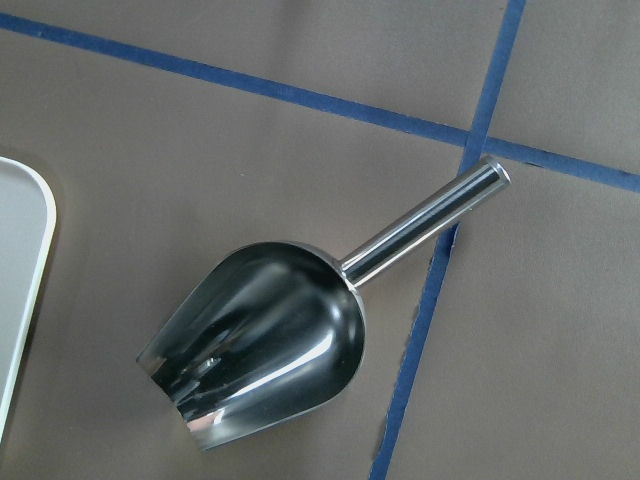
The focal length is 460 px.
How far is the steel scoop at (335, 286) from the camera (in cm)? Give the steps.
True span ~ 23.5 cm
Edge pixels: (175, 404), (499, 166)
Span in pixels = sqrt((499 - 175)**2 + (404 - 166)**2) = 402 px
Distance from the camera = focal length * true span / span in pixels = 460 * 23.5 / 402 = 26.9 cm
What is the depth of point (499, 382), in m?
0.283
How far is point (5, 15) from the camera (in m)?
0.303
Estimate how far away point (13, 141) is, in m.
0.304
